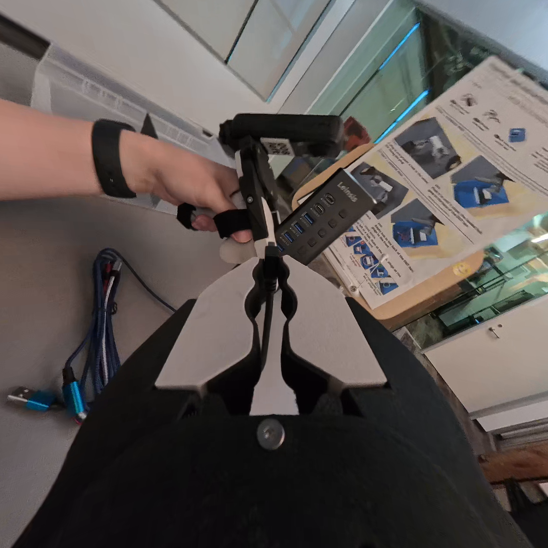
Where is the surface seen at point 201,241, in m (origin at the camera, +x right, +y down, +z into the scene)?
(-0.140, -0.064, 0.446)

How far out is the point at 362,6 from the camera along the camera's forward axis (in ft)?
8.29

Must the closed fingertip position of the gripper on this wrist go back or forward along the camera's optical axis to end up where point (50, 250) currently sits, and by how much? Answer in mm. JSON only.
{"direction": "forward", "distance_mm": 115}

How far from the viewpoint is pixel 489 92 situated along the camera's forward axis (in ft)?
1.37

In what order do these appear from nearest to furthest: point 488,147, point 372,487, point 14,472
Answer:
point 372,487 < point 14,472 < point 488,147

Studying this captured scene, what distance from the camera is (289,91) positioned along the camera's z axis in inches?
120.37

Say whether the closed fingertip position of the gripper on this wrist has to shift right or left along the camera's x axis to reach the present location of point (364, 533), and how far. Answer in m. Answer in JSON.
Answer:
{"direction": "right", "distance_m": 0.016}

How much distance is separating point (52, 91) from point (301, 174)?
12.117 feet

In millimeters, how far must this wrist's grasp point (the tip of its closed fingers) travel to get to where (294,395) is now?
307

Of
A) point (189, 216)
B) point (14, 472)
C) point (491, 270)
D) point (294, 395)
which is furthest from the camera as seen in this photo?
point (491, 270)

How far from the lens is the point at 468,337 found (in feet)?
10.46

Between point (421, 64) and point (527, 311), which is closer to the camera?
point (527, 311)

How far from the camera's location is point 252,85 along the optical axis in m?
2.82

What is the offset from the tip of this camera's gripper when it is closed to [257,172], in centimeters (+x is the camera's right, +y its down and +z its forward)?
(-1.5, -9.0, 7.5)

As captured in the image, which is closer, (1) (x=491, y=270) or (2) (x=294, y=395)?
(2) (x=294, y=395)

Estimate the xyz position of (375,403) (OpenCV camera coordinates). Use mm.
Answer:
(26, 33, 59)

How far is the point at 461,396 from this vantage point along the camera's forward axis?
3.26 meters

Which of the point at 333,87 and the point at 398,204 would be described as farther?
the point at 333,87

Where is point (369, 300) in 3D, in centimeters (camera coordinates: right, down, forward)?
(18.0, 5.1, 43.3)

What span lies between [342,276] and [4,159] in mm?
441

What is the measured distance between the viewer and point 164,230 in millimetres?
396

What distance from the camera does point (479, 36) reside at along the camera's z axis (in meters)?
2.08

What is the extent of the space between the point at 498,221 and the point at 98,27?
2.99 metres

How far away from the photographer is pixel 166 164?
211 mm

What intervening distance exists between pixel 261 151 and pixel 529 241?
5.27m

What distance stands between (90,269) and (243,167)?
0.22 metres

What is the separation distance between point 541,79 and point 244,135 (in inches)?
124.49
